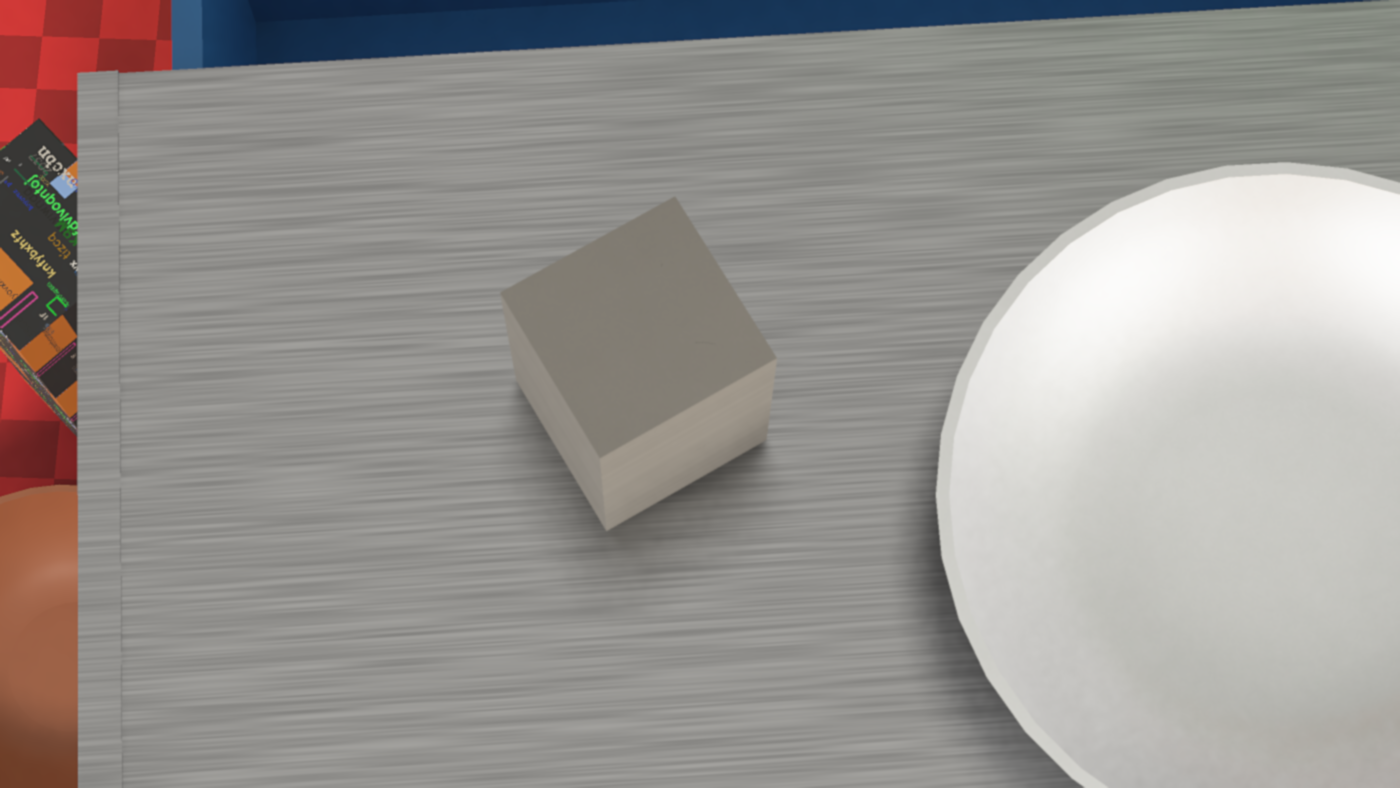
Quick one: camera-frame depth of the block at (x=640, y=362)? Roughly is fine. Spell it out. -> fifty-eight centimetres
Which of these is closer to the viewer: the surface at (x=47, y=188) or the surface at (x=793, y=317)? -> the surface at (x=793, y=317)
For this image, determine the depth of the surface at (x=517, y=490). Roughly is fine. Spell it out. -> sixty-three centimetres
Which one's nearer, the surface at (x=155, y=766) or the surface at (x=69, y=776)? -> the surface at (x=155, y=766)
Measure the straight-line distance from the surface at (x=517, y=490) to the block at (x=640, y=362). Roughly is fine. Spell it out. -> seven centimetres
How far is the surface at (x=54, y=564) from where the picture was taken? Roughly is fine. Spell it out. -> one hundred twenty-one centimetres
